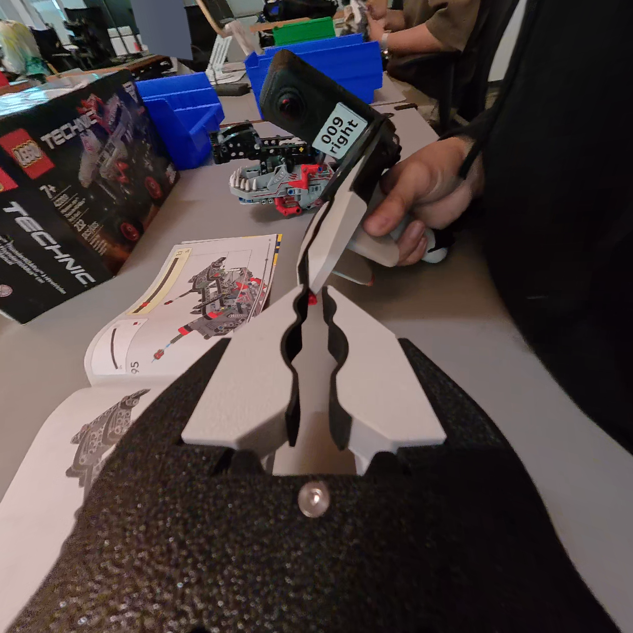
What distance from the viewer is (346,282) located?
0.822 ft

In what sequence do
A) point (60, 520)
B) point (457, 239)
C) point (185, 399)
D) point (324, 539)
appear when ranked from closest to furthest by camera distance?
point (324, 539) < point (185, 399) < point (60, 520) < point (457, 239)

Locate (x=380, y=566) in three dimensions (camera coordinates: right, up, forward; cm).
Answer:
(1.0, -4.0, 4.2)

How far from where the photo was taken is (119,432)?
166 millimetres

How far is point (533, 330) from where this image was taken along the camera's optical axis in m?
0.186

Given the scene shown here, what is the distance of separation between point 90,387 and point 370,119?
30.2 centimetres

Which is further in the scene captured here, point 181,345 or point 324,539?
point 181,345

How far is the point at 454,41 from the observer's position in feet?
2.639

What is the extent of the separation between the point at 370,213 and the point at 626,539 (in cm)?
21.0

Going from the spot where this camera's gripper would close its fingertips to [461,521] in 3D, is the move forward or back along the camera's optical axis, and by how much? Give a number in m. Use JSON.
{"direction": "back", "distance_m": 0.106}

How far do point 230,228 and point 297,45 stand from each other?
0.665m

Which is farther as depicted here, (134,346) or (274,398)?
(134,346)

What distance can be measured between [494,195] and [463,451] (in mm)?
206

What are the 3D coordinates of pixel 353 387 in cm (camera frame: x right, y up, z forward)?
(1.1, -2.1, 7.8)

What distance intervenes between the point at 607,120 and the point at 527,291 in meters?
0.099

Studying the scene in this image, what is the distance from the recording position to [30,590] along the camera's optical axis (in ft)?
0.417

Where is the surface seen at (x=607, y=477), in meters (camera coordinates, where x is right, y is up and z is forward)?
(0.149, -0.083, 0.137)

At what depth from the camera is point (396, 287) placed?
239 millimetres

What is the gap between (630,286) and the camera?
0.134m

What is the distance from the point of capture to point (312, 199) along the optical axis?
324 millimetres

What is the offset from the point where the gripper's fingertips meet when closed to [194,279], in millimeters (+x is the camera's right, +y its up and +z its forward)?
(-127, 24, 124)

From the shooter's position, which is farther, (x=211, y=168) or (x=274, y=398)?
(x=211, y=168)

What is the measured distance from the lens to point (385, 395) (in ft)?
0.247

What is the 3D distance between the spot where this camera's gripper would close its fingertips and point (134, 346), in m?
0.152

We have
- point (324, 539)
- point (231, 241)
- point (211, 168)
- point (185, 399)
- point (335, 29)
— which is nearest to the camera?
point (324, 539)

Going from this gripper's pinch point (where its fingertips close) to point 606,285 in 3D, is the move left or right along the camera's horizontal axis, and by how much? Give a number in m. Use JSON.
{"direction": "right", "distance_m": 0.156}

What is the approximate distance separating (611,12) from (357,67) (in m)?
0.591
